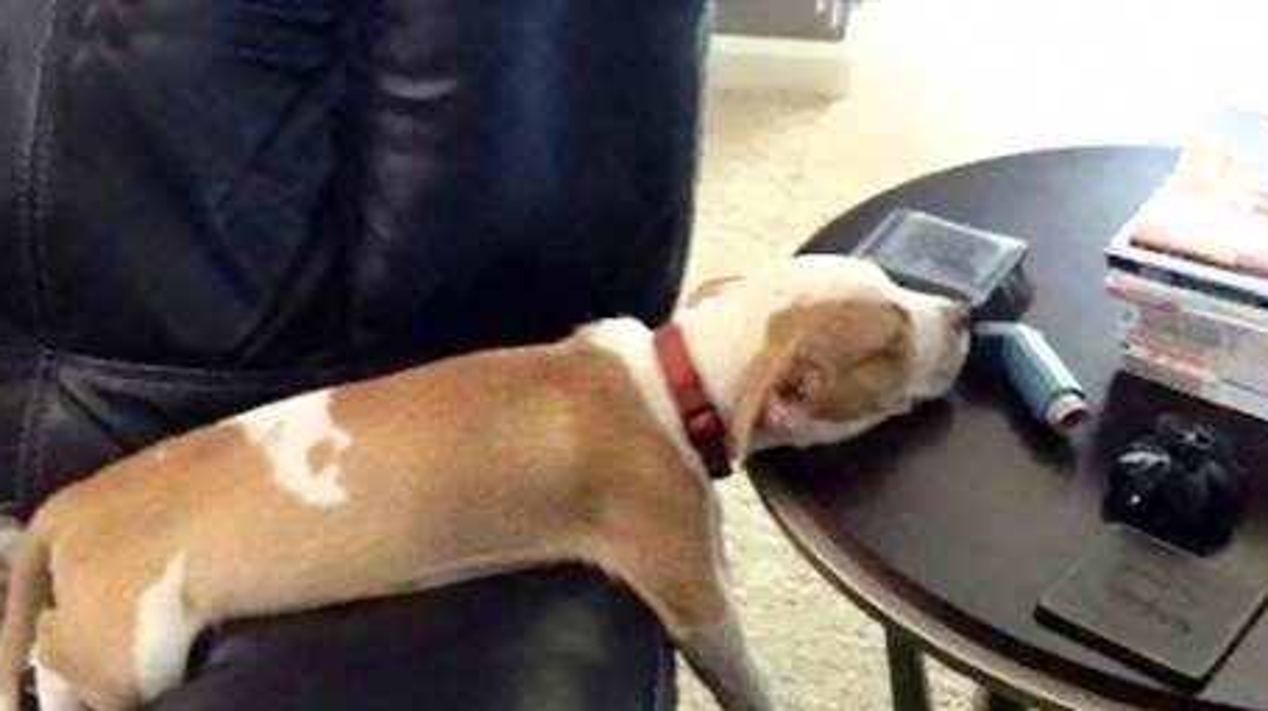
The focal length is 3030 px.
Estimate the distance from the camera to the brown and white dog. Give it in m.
1.58 m
